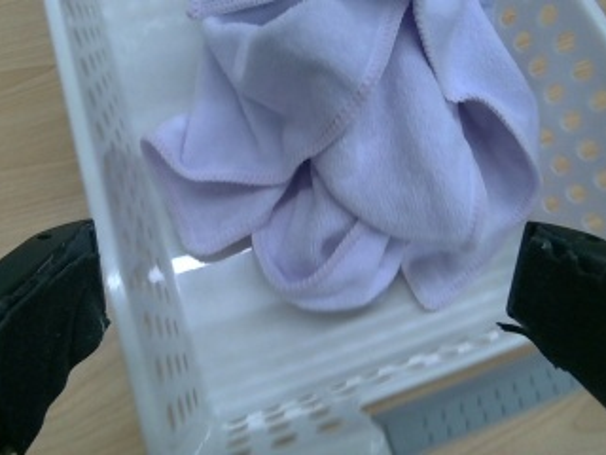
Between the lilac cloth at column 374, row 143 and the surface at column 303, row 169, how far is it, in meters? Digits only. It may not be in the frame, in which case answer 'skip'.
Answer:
0.040
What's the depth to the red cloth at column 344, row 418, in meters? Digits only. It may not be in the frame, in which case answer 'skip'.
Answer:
skip
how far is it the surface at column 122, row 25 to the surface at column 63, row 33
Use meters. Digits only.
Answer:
0.110
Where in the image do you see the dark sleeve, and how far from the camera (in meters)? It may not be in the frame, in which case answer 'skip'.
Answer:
skip
